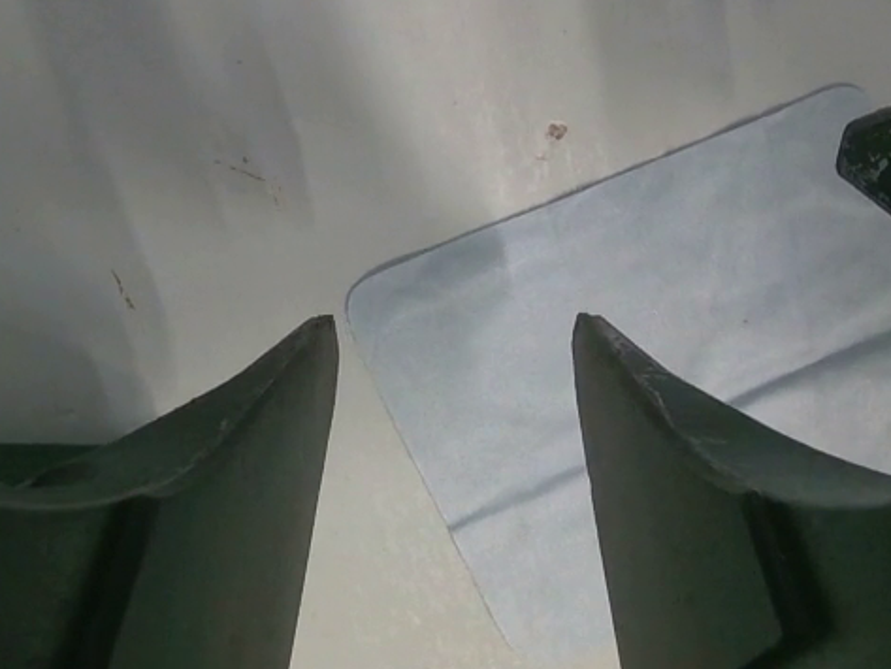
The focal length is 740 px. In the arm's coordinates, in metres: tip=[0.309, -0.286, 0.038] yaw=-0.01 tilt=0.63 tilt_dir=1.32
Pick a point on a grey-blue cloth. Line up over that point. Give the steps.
Grey-blue cloth: pixel (745, 266)
Going straight down, the gripper lands at: (433, 274)
Offset right in the image ~ 0.080 m
Offset up in the image ~ -0.003 m
Image right, in the arm's axes = (cos(yaw), sin(yaw)) = (cos(-0.01), sin(-0.01)) = (1.000, -0.010)
Image up, in the arm's axes = (-sin(yaw), cos(yaw)) = (0.010, 1.000)
Move = offset right * image right + offset up * image up = 0.080 * (1.000, -0.010) + (-0.003) * (0.010, 1.000) = (0.080, -0.004) m
New position = tip + move = (0.309, -0.286) + (0.080, -0.004) = (0.389, -0.290) m
Distance to move = sqrt(0.080**2 + (-0.004)**2) = 0.080 m
Lined up before the move (within 0.02 m)? 0.080 >= 0.02, so no
